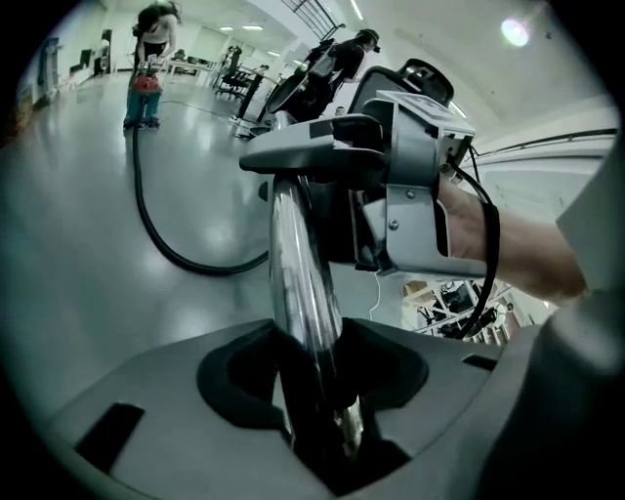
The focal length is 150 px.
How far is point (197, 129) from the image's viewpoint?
1.040m

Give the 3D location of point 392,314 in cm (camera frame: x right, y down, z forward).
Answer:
(75.4, 63.9, 122.0)

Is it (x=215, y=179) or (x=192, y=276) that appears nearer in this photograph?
(x=192, y=276)

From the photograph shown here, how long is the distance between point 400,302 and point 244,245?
1.648 m

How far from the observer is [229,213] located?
2.692 ft

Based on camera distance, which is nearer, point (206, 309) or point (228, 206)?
point (206, 309)

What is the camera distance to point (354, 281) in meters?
1.142

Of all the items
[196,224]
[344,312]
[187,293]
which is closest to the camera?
[187,293]

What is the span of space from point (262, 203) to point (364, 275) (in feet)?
3.409

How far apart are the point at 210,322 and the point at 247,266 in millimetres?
311

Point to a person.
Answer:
(156, 24)

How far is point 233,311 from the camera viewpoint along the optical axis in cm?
57.8

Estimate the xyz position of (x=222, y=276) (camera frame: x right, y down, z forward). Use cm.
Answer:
(-41.9, 13.9, 62.4)

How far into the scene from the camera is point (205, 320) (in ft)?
1.598

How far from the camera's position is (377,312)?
1108 millimetres

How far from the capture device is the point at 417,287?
1.696 meters

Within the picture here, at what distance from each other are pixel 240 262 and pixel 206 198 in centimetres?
46.9

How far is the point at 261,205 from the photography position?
3.296 feet
